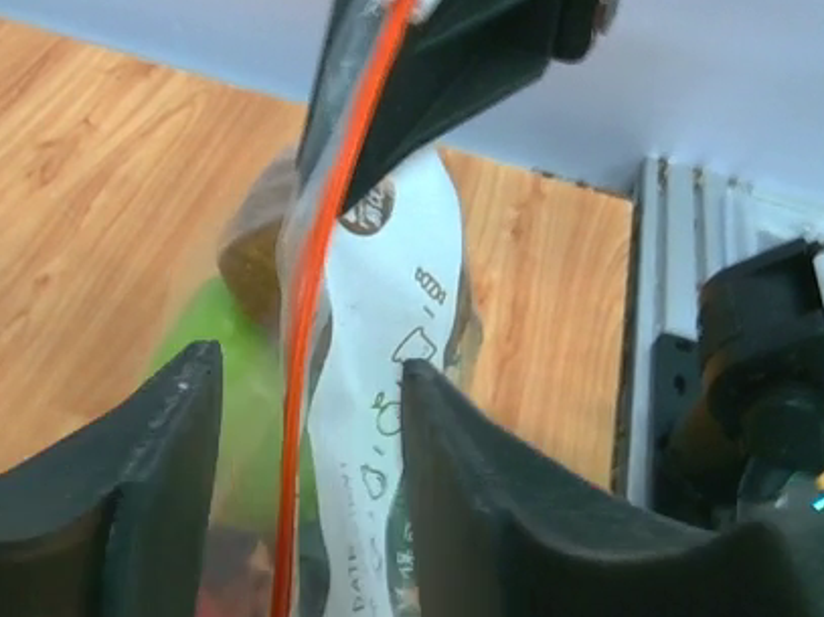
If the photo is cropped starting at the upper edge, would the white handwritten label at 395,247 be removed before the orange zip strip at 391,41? No
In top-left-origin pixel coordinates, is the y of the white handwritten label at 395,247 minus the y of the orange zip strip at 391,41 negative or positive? Positive
